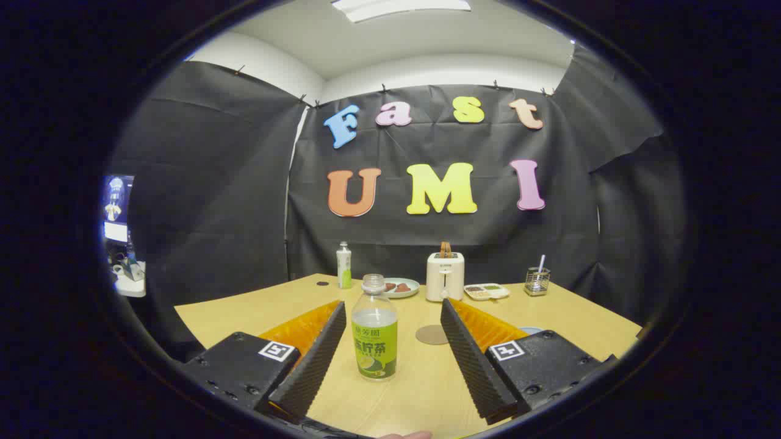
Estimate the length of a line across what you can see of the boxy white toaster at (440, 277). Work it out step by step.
Physical span: about 12.0 cm
Opposite edges: (426, 277), (464, 277)
Span in pixels = 464 - 426 = 38 px
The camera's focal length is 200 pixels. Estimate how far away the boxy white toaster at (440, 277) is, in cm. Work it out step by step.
Distance from the camera = focal length * physical span / span in pixels = 200 * 12.0 / 38 = 63.2 cm
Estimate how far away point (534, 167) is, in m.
0.809
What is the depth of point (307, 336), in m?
0.088
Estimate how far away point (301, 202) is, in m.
1.027
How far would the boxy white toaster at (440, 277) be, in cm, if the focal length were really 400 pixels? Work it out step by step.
Distance from the camera = focal length * physical span / span in pixels = 400 * 12.0 / 38 = 126.3 cm
